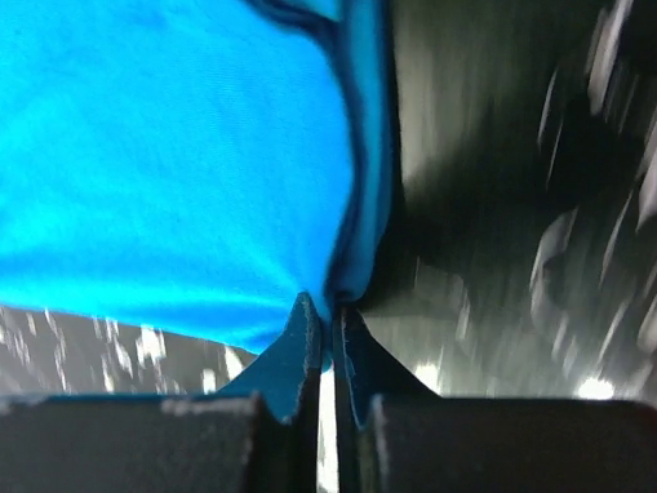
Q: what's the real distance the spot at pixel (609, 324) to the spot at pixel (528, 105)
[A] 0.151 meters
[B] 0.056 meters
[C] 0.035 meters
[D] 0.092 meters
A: [B] 0.056 meters
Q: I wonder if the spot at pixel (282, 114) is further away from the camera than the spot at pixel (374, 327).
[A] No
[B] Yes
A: [A] No
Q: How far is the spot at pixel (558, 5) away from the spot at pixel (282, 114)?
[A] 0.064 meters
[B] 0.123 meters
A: [A] 0.064 meters
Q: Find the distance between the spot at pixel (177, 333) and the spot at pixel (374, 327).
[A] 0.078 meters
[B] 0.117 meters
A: [A] 0.078 meters
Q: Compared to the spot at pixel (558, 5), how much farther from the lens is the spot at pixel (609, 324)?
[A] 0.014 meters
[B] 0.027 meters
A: [B] 0.027 meters
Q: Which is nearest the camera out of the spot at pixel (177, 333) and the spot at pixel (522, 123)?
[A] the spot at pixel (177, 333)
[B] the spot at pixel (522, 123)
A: [B] the spot at pixel (522, 123)
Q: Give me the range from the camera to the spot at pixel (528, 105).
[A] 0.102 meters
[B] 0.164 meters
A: [A] 0.102 meters
